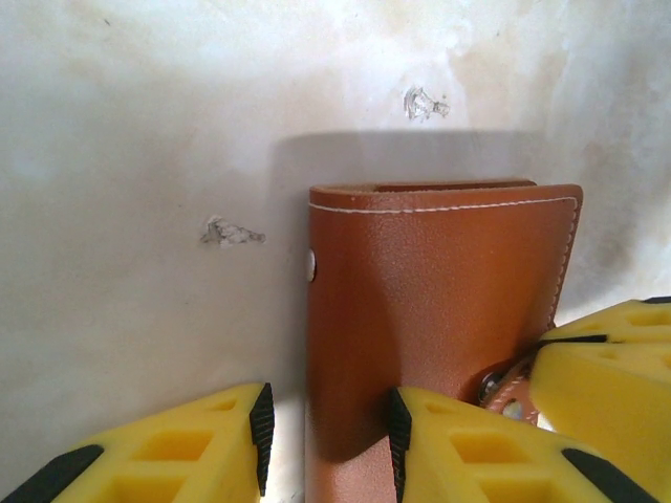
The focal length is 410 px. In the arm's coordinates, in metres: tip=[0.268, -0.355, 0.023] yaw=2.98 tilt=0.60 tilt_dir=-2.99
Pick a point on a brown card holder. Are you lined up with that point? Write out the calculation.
Brown card holder: at (436, 283)
Where the gripper would land, going straight down: (332, 405)
Gap right in the picture ≈ 0.019 m
Gap up in the picture ≈ 0.029 m
Picture right, in the arm's axes = (cos(yaw), sin(yaw)) = (cos(2.98), sin(2.98)) = (-0.987, 0.161)
Picture up, in the arm's axes = (-sin(yaw), cos(yaw)) = (-0.161, -0.987)
Move = gap right · picture right + gap up · picture up = 0.019 · (-0.987, 0.161) + 0.029 · (-0.161, -0.987) = (-0.023, -0.026) m
Target = tip + move = (0.268, -0.355) + (-0.023, -0.026) = (0.245, -0.381) m
Length of the move = √((-0.023)² + (-0.026)²) = 0.035 m
Lined up (within 0.02 m)? 0.035 ≥ 0.02, so no
